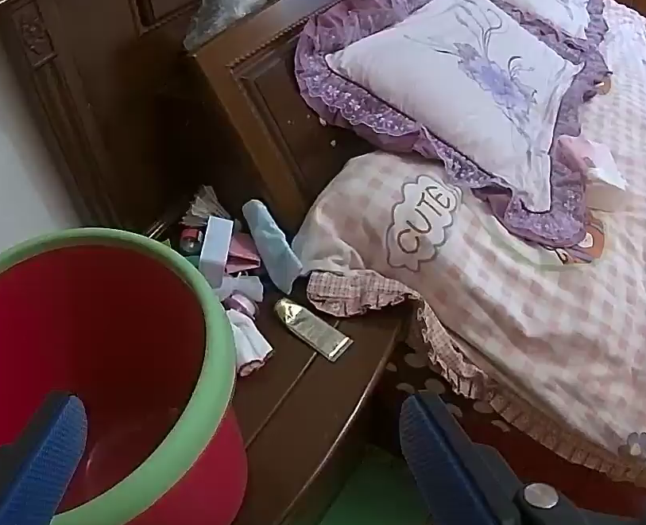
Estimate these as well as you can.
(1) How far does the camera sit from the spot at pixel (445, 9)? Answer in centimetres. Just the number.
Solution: 93.9
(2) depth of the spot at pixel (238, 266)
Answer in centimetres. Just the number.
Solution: 63.8
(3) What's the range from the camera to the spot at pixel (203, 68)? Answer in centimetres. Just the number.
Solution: 55.3
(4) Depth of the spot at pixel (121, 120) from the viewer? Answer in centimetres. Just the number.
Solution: 57.1
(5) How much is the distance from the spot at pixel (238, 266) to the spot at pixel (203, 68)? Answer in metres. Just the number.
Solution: 0.259
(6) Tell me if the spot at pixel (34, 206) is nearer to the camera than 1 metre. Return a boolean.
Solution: true
